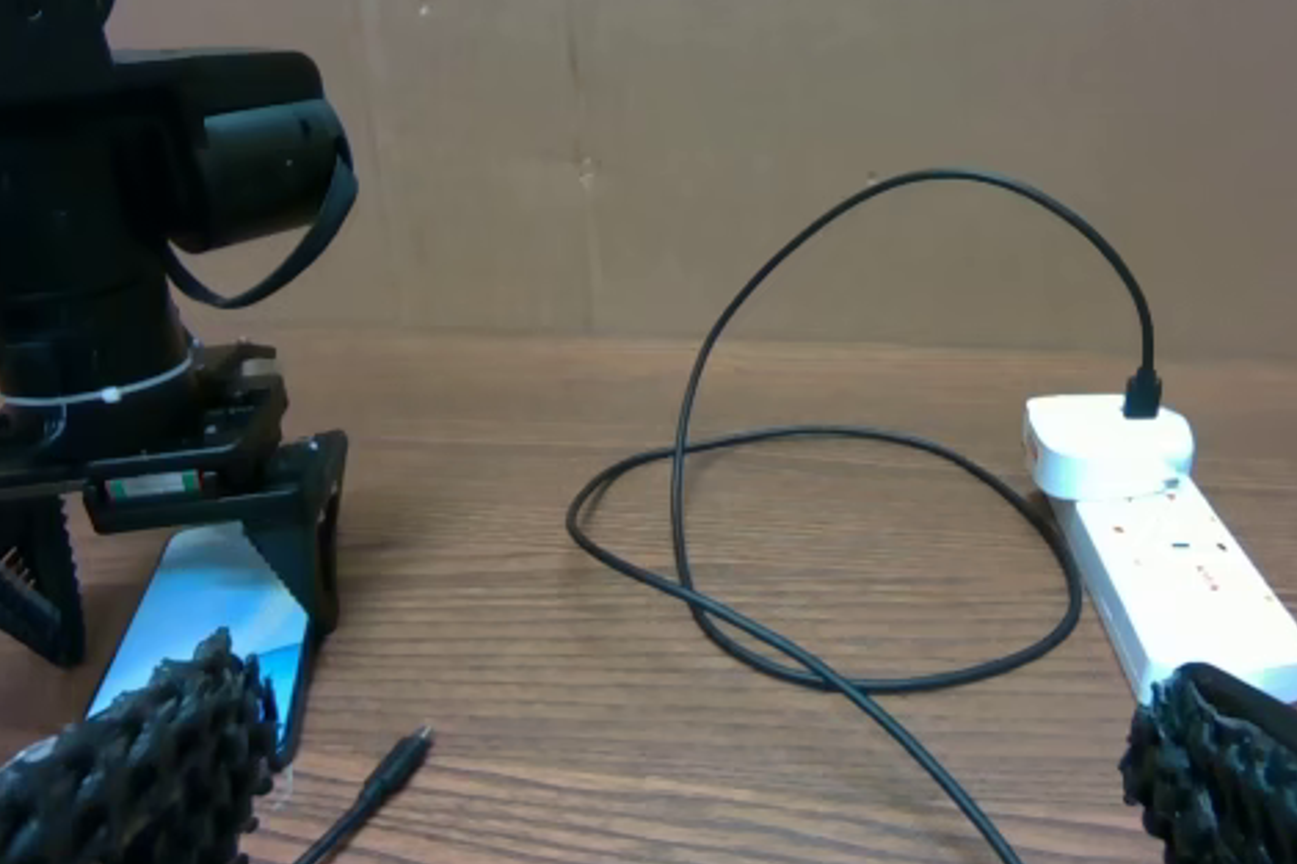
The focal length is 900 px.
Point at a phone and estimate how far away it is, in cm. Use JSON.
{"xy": [216, 589], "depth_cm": 35.6}
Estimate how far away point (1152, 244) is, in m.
0.578
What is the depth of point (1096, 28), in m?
0.528
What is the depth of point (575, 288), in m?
0.641
